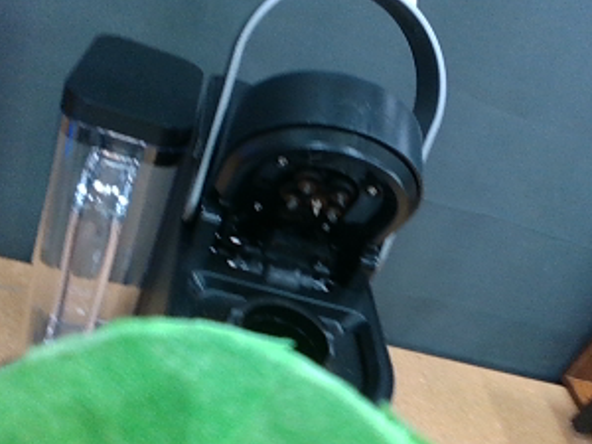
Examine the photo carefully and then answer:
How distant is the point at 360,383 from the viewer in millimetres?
310

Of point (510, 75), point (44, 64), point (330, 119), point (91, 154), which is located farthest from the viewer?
point (510, 75)

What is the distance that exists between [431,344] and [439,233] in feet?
0.58

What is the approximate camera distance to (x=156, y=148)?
0.37 metres

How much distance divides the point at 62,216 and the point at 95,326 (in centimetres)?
7.2

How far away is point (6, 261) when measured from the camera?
658 millimetres

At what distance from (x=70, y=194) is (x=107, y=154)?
1.42 inches

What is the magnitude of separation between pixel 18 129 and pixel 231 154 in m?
0.40

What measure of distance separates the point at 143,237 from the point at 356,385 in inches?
6.93

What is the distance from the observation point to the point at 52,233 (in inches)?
15.51

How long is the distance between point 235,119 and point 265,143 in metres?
0.03

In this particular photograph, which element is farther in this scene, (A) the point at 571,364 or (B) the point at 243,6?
(A) the point at 571,364

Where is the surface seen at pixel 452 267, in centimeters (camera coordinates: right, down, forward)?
(20.1, 5.8, 77.1)

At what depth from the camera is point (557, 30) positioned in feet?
2.10

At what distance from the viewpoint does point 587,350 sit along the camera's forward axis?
2.801 feet

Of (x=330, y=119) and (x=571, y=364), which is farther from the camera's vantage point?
(x=571, y=364)

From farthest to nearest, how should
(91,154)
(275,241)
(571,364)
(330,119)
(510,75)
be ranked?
(571,364) > (510,75) > (91,154) > (275,241) > (330,119)

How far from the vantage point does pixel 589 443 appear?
2.548 ft

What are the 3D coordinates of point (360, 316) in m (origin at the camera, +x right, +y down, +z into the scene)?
(0.036, 0.054, 0.341)

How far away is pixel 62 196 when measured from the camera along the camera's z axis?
37.8 centimetres

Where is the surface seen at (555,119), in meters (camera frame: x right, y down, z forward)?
(0.299, -0.118, 0.693)

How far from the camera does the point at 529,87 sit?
26.33 inches

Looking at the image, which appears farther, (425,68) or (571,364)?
(571,364)
